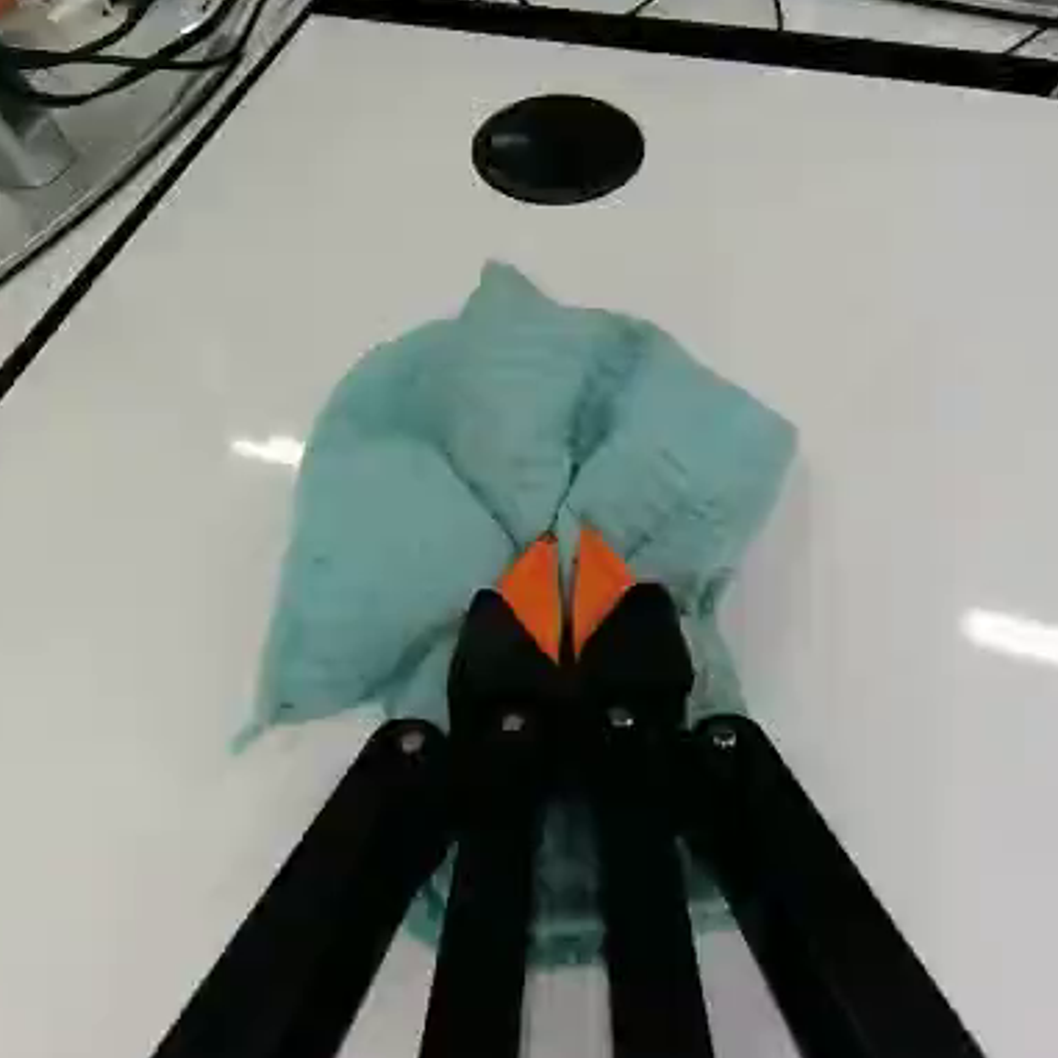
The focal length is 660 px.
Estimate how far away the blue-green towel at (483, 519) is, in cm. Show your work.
Actual size ~ 13.8 cm
Opposite edges: (297, 482), (733, 569)
Size in the image = sqrt((733 - 297)**2 + (569 - 482)**2) = 445 px
Distance = focal length * actual size / size in the image = 660 * 13.8 / 445 = 20.5 cm
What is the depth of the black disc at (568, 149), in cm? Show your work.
Actual size ~ 8.5 cm
Opposite edges: (473, 149), (642, 149)
Size in the image = 642 - 473 = 169 px
Distance = focal length * actual size / size in the image = 660 * 8.5 / 169 = 33.2 cm
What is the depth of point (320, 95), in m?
0.362
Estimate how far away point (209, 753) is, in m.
0.196
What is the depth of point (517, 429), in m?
0.216
